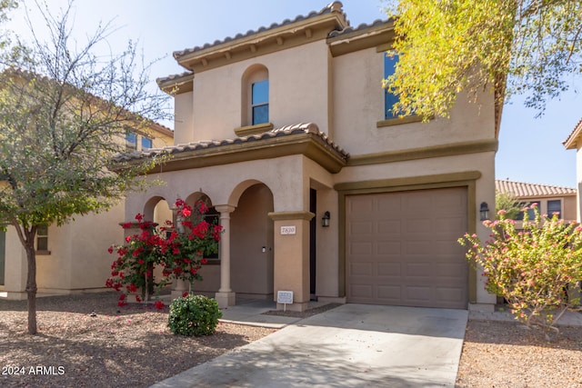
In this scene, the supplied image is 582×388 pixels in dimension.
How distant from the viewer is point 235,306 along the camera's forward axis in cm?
928

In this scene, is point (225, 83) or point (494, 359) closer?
point (494, 359)

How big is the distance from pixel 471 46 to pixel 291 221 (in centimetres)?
465

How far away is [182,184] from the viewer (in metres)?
9.89

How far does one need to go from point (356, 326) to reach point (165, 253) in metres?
4.18

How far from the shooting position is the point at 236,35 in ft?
37.0

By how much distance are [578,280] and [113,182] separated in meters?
7.18

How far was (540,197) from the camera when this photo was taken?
24281mm

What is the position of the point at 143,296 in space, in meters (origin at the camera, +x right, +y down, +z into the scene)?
(-3.50, 2.43, 9.74)

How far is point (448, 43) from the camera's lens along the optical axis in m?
7.43

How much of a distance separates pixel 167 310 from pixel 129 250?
5.34 feet

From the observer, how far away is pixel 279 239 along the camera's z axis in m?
8.59

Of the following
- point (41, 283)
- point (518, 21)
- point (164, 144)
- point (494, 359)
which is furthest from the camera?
point (164, 144)

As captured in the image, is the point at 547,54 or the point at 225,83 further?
the point at 225,83

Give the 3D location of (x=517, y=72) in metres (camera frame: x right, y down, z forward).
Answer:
(4.17, -2.24, 7.56)

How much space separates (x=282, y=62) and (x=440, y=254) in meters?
6.26

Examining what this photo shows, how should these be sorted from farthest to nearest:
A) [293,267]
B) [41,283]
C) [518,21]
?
[41,283] → [293,267] → [518,21]

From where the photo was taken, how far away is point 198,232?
27.4 ft

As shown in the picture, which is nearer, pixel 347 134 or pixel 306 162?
pixel 306 162

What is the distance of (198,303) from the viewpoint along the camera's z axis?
6402mm

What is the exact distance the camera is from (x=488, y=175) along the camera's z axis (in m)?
8.75

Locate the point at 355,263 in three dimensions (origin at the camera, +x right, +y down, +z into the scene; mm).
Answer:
(1560, 1681, 10008)

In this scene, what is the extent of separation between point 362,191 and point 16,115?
7.05m
